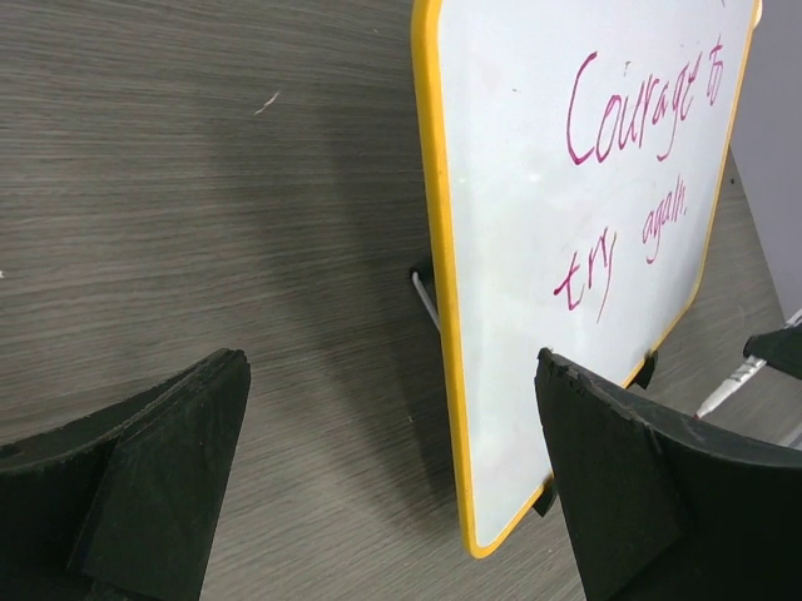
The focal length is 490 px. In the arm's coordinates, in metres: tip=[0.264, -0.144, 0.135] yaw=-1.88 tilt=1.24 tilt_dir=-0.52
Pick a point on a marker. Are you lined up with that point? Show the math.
Marker: at (753, 363)
Where the gripper would land if lowered straight down: (263, 400)
Gap right in the image ~ 0.324 m
Gap up in the image ~ 0.035 m
Image right, in the arm's axes = (cos(yaw), sin(yaw)) = (cos(-1.88), sin(-1.88)) = (-0.304, -0.953)
Image up, in the arm's axes = (-sin(yaw), cos(yaw)) = (0.953, -0.304)
Move = gap right * image right + gap up * image up = 0.324 * (-0.304, -0.953) + 0.035 * (0.953, -0.304) = (-0.065, -0.319) m
Target = tip + move = (0.264, -0.144) + (-0.065, -0.319) = (0.199, -0.463) m
Length of the move = sqrt((-0.065)**2 + (-0.319)**2) = 0.326 m
Lined up (within 0.02 m)? 0.326 >= 0.02, so no
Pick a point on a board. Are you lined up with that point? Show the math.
Board: at (574, 118)
Where the gripper would land if lowered straight down: (263, 400)
Gap right in the image ~ 0.073 m
Gap up in the image ~ 0.104 m
Image right, in the arm's axes = (cos(yaw), sin(yaw)) = (cos(-1.88), sin(-1.88)) = (-0.304, -0.953)
Image up, in the arm's axes = (-sin(yaw), cos(yaw)) = (0.953, -0.304)
Move = gap right * image right + gap up * image up = 0.073 * (-0.304, -0.953) + 0.104 * (0.953, -0.304) = (0.077, -0.101) m
Target = tip + move = (0.264, -0.144) + (0.077, -0.101) = (0.341, -0.245) m
Length of the move = sqrt(0.077**2 + (-0.101)**2) = 0.127 m
Lined up (within 0.02 m)? 0.127 >= 0.02, so no
